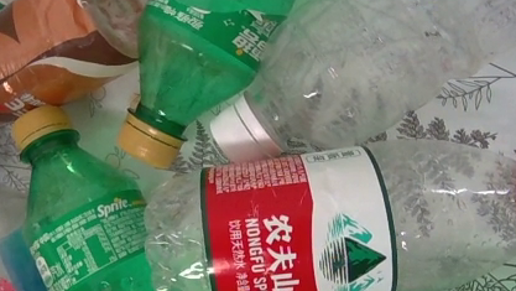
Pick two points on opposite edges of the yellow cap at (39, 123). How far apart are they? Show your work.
Actual span ≈ 2.8 cm
Opposite edges: (13, 135), (64, 113)
Span in pixels = √((64 - 13)² + (135 - 113)²) = 56 px
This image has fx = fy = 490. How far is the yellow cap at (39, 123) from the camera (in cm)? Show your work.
Distance from the camera = focal length × actual span / span in pixels = 490 × 2.8 / 56 = 24.5 cm
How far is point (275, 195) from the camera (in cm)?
17.8
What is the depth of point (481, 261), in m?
0.171
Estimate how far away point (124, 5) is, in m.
0.242
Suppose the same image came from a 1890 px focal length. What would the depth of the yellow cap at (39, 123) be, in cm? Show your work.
Distance from the camera = focal length × actual span / span in pixels = 1890 × 2.8 / 56 = 94.5 cm
